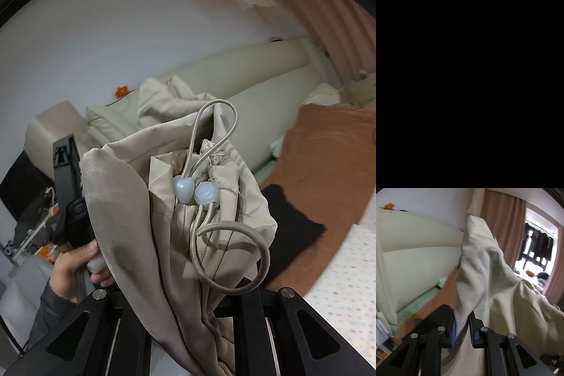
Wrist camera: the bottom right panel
1. Could you estimate how far the point at (417, 247) is from the camera in m?
Approximately 0.51 m.
2. Could you estimate how far the point at (450, 255) is from the camera in m?
Approximately 1.05 m.
3. Could you estimate how far the cream headboard at (410, 263) is from the camera in m?
Approximately 0.47 m.
4. Could you estimate how far the point at (513, 252) is from the camera in m?
Approximately 1.47 m.
